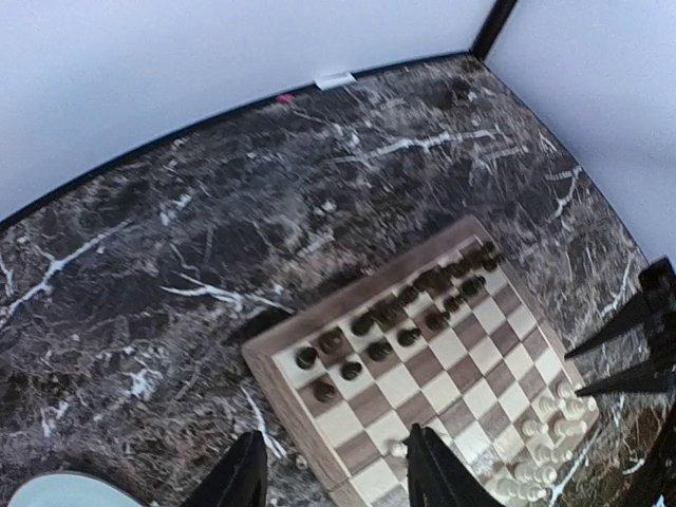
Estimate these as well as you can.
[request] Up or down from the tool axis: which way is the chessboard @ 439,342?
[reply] down
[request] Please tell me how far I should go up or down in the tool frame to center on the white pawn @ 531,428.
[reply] down: 0.190 meters
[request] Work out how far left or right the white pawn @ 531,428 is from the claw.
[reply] right: 0.199 meters
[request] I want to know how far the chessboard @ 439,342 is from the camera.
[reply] 0.320 meters
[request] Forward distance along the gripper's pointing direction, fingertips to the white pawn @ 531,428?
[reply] 0.138 meters
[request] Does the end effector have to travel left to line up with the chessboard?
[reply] no
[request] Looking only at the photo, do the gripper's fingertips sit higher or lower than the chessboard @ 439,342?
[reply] lower
